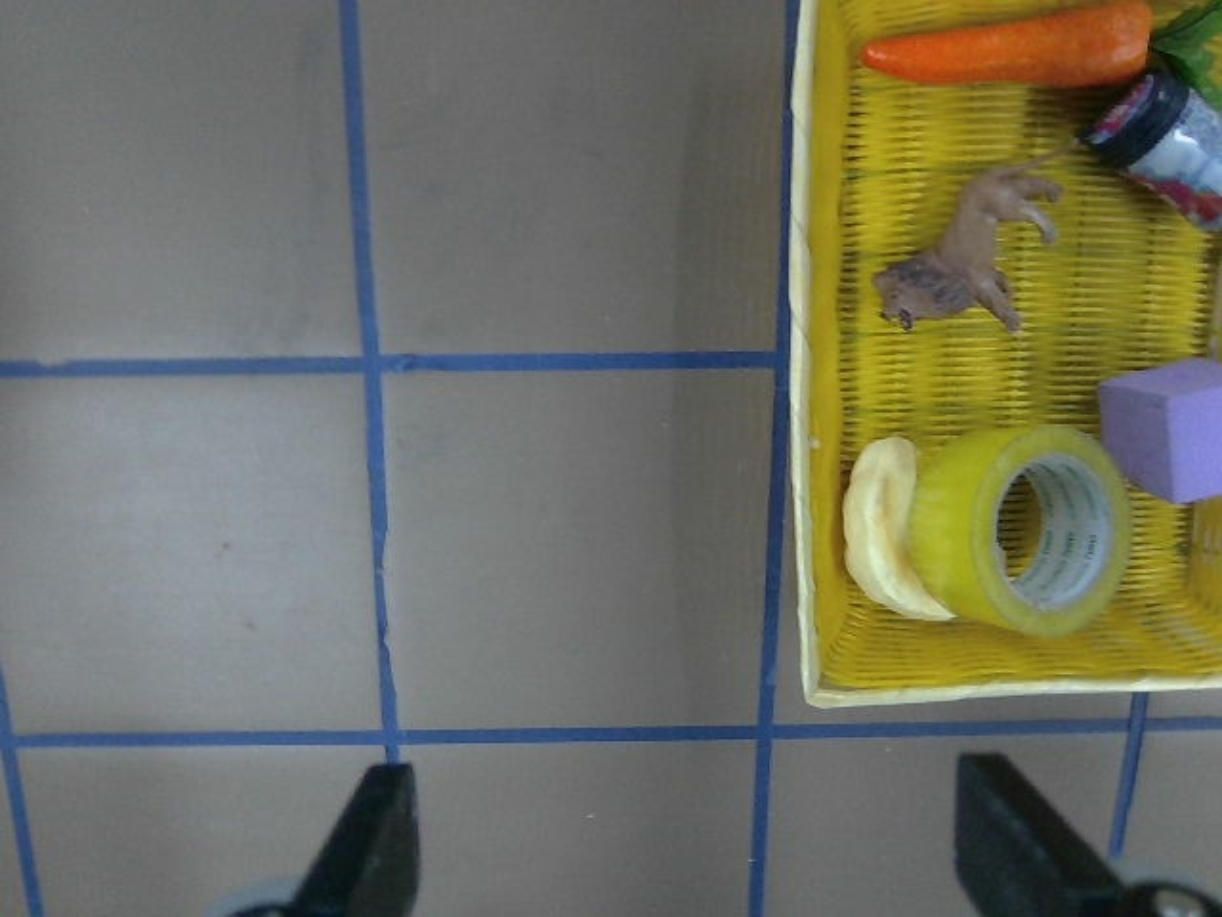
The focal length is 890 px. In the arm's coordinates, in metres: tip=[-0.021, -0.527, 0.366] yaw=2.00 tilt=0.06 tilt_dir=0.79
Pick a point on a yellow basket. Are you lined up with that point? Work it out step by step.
Yellow basket: at (800, 383)
Spot straight below the gripper: (627, 462)
Gap right in the image ≈ 0.086 m
Gap up in the image ≈ 0.050 m
Image right, in the arm's axes = (cos(yaw), sin(yaw)) = (cos(2.00), sin(2.00)) = (-0.416, 0.909)
Image up, in the arm's axes = (-sin(yaw), cos(yaw)) = (-0.909, -0.416)
Move = gap right × image right + gap up × image up = 0.086 × (-0.416, 0.909) + 0.050 × (-0.909, -0.416) = (-0.081, 0.057) m
Target = tip + move = (-0.021, -0.527) + (-0.081, 0.057) = (-0.102, -0.470) m
Length of the move = √((-0.081)² + 0.057²) = 0.099 m
Lined up (within 0.02 m)? 0.099 ≥ 0.02, so no
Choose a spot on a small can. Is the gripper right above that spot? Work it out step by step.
Small can: at (1169, 130)
Spot straight below the gripper: (627, 462)
Gap right in the image ≈ 0.266 m
Gap up in the image ≈ 0.168 m
Image right, in the arm's axes = (cos(yaw), sin(yaw)) = (cos(2.00), sin(2.00)) = (-0.416, 0.909)
Image up, in the arm's axes = (-sin(yaw), cos(yaw)) = (-0.909, -0.416)
Move = gap right × image right + gap up × image up = 0.266 × (-0.416, 0.909) + 0.168 × (-0.909, -0.416) = (-0.263, 0.172) m
Target = tip + move = (-0.021, -0.527) + (-0.263, 0.172) = (-0.284, -0.355) m
Length of the move = √((-0.263)² + 0.172²) = 0.314 m
Lined up (within 0.02 m)? 0.314 ≥ 0.02, so no
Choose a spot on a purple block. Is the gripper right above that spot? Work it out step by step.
Purple block: at (1169, 425)
Spot straight below the gripper: (627, 462)
Gap right in the image ≈ 0.278 m
Gap up in the image ≈ 0.023 m
Image right, in the arm's axes = (cos(yaw), sin(yaw)) = (cos(2.00), sin(2.00)) = (-0.416, 0.909)
Image up, in the arm's axes = (-sin(yaw), cos(yaw)) = (-0.909, -0.416)
Move = gap right × image right + gap up × image up = 0.278 × (-0.416, 0.909) + 0.023 × (-0.909, -0.416) = (-0.137, 0.243) m
Target = tip + move = (-0.021, -0.527) + (-0.137, 0.243) = (-0.158, -0.284) m
Length of the move = √((-0.137)² + 0.243²) = 0.279 m
Lined up (within 0.02 m)? 0.279 ≥ 0.02, so no
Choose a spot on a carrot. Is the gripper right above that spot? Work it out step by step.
Carrot: at (1003, 44)
Spot straight below the gripper: (627, 462)
Gap right in the image ≈ 0.192 m
Gap up in the image ≈ 0.215 m
Image right, in the arm's axes = (cos(yaw), sin(yaw)) = (cos(2.00), sin(2.00)) = (-0.416, 0.909)
Image up, in the arm's axes = (-sin(yaw), cos(yaw)) = (-0.909, -0.416)
Move = gap right × image right + gap up × image up = 0.192 × (-0.416, 0.909) + 0.215 × (-0.909, -0.416) = (-0.275, 0.085) m
Target = tip + move = (-0.021, -0.527) + (-0.275, 0.085) = (-0.296, -0.442) m
Length of the move = √((-0.275)² + 0.085²) = 0.288 m
Lined up (within 0.02 m)? 0.288 ≥ 0.02, so no
